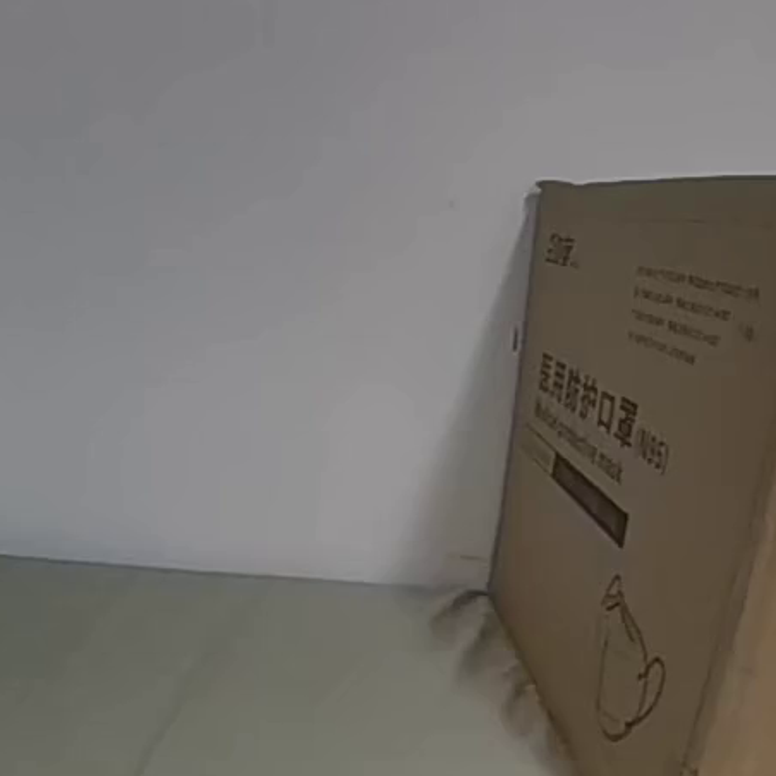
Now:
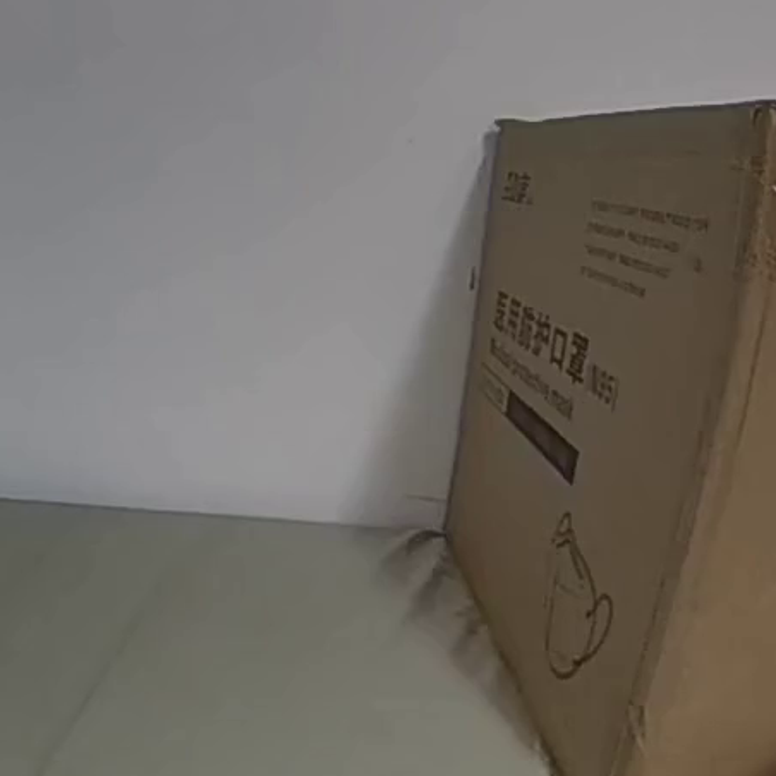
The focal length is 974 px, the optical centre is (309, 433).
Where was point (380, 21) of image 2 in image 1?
[422, 85]
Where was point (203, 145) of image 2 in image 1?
[248, 209]
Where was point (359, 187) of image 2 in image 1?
[403, 250]
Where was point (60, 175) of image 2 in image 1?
[107, 239]
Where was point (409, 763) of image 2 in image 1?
out of view
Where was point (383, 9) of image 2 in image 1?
[425, 73]
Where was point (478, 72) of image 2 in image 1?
[519, 135]
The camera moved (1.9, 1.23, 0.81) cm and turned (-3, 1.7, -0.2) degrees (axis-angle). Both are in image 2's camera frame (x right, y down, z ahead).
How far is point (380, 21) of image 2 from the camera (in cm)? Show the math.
Match in image 1: (422, 85)
Lens distortion: too large to triangulate
Estimated depth ≈ 103.2 cm
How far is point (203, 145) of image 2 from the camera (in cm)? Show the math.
Match in image 1: (248, 209)
Lens distortion: too large to triangulate
Estimated depth ≈ 105.7 cm
